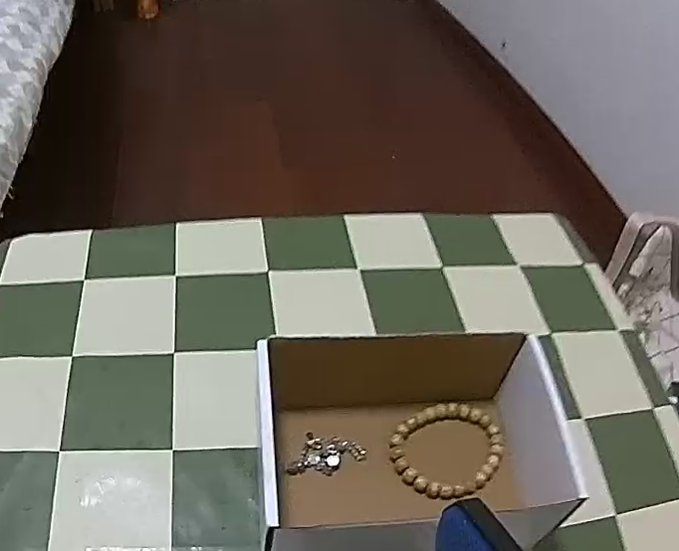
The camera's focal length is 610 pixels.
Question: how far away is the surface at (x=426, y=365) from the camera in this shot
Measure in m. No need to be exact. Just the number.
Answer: 0.4

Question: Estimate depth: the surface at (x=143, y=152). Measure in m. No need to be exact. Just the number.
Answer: 1.3

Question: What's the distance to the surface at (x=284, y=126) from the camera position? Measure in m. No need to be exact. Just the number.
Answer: 1.5

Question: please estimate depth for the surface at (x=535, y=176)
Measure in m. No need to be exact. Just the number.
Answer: 1.5

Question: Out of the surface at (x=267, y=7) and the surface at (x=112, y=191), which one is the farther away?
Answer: surface at (x=267, y=7)

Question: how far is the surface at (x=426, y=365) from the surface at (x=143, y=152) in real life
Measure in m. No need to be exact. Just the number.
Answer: 1.1

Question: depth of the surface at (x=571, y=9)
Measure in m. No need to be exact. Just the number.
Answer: 1.3

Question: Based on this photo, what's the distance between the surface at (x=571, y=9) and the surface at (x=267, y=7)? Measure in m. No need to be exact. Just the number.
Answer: 1.2

